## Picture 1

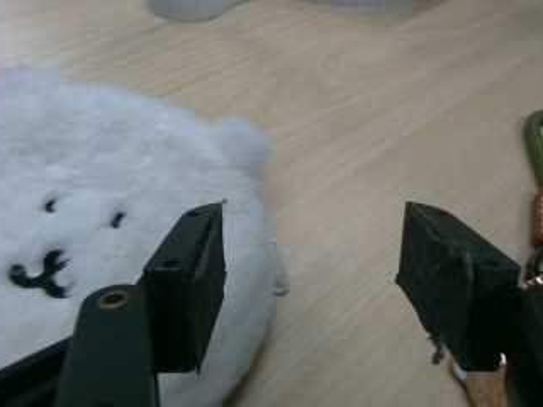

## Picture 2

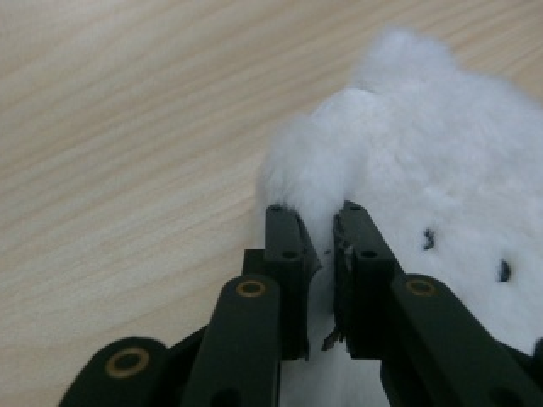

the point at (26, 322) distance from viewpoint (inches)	4.7
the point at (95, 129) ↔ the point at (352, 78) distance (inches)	4.2
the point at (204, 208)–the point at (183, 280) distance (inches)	1.1
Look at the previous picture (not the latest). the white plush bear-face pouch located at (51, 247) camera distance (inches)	5.0
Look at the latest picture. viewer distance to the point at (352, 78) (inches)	6.2
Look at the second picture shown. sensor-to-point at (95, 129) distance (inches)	5.5
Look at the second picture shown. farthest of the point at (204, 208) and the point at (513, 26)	point at (513, 26)
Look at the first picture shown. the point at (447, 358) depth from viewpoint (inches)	5.1
